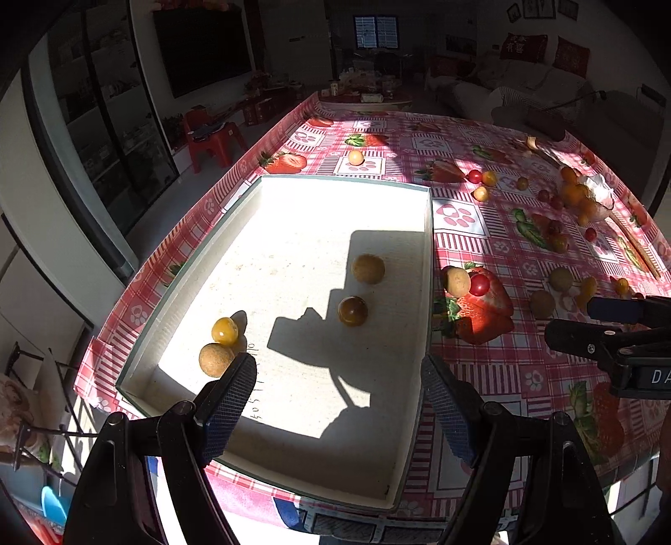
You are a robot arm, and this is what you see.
Need depth of the point at <363, 453> from the camera. Answer in cm. No need to be exact. Answer: 14 centimetres
I'd like the distance from the camera to the point at <201, 304>. Answer in cm. No need to be exact. Answer: 21 centimetres
How long would a straight line from the point at <201, 304> to the point at <133, 317> be? Answer in cm. No need to be exact. Answer: 7 centimetres
In this picture, how far from the camera is the point at <485, 250>? Answer in cm. No need to be exact. Answer: 24 centimetres
Is it the point at <133, 317> or the point at <334, 501> that's farther from the camera? Answer: the point at <133, 317>
Need depth of the point at <398, 110> from the camera. Answer in cm. No need to be exact. Answer: 152 centimetres
What's the distance to the point at <243, 76> from the camera position? Answer in cm. No need to be exact. Answer: 244 centimetres
what is distance between the point at <363, 453> and the point at <243, 76>
Answer in cm. No need to be exact. Answer: 394 centimetres
